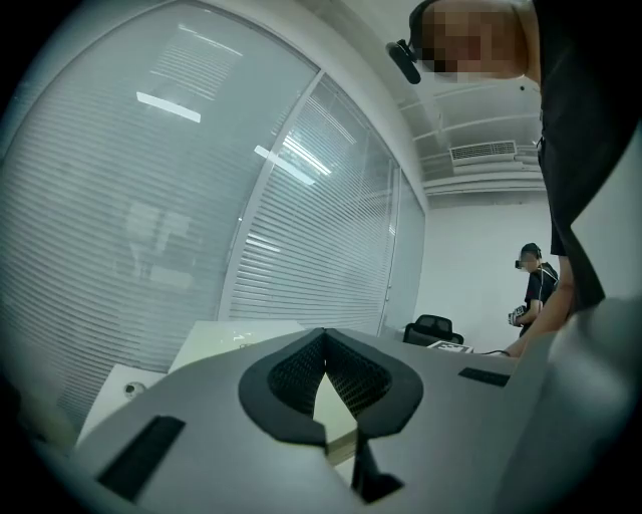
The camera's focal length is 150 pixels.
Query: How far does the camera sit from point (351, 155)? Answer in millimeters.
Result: 772
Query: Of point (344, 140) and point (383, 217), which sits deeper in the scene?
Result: point (383, 217)
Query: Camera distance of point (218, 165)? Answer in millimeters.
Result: 361
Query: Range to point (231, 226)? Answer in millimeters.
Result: 411
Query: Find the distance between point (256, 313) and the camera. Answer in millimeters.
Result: 474
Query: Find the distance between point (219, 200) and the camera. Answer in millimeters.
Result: 378
